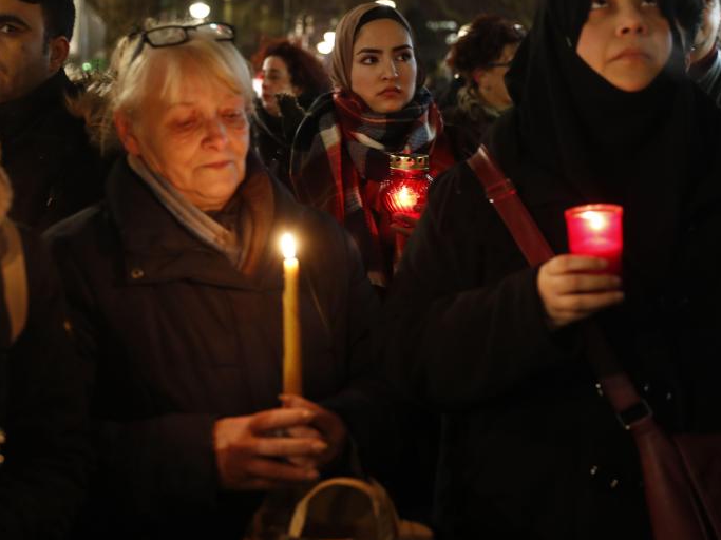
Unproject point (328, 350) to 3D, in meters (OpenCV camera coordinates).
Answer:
(-0.09, 0.23, 3.00)

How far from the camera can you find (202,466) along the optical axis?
261cm

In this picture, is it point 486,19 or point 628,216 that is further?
point 486,19

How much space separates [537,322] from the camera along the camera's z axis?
8.18 feet

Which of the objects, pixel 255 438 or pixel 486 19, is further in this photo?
pixel 486 19

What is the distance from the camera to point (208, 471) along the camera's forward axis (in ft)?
8.59

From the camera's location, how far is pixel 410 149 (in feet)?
16.8

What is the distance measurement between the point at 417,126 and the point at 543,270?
9.49 ft

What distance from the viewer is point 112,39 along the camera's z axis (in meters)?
16.1

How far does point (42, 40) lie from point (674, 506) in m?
3.26

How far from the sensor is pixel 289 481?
2538mm

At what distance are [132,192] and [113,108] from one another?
1.37 feet

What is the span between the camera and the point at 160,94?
118 inches

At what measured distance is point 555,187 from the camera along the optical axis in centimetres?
274

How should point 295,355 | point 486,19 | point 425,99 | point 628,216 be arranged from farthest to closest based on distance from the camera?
point 486,19
point 425,99
point 628,216
point 295,355

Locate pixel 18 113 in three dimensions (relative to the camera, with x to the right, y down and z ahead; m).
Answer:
(-1.42, -0.65, 4.22)

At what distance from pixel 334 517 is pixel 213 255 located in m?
0.82

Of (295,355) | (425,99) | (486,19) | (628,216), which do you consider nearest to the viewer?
(295,355)

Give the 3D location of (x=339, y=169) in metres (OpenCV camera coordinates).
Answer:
(-0.10, -0.50, 5.10)

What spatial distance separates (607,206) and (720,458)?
0.72 m

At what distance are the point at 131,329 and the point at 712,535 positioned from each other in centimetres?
154

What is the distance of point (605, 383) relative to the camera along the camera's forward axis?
2573mm
